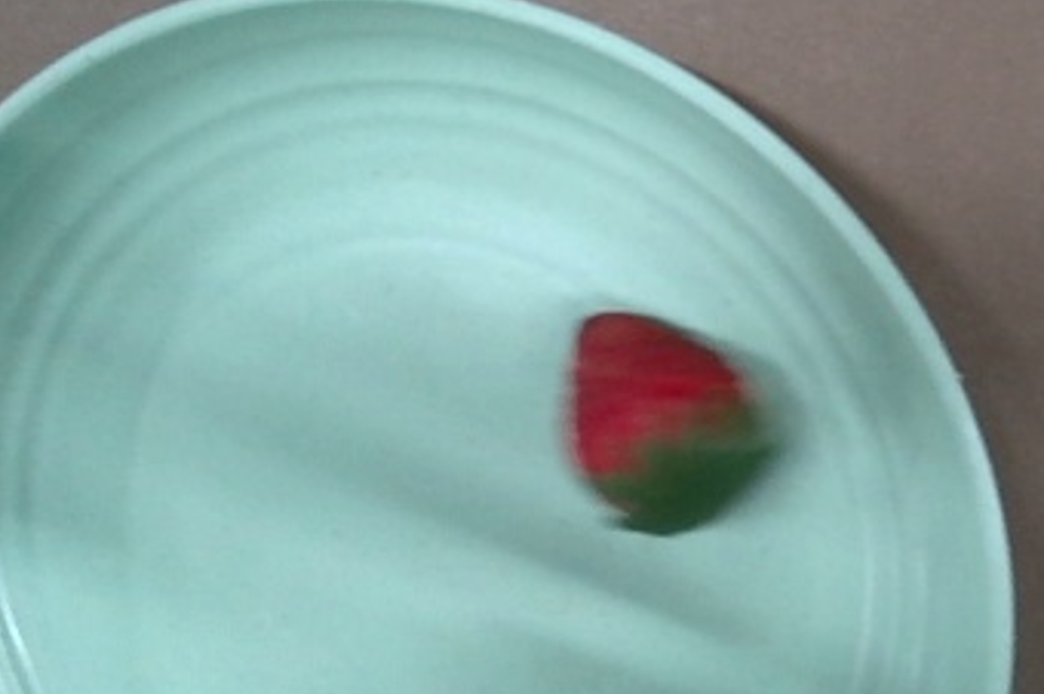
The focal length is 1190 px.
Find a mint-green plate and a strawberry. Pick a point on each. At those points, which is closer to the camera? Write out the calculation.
Mint-green plate: pixel (198, 471), depth ≈ 21.6 cm
Strawberry: pixel (670, 440), depth ≈ 17.1 cm
Comparison: 17.1 < 21.6
Closer: strawberry
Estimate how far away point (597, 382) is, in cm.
17.6
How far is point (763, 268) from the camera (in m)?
0.188
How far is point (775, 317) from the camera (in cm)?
19.1
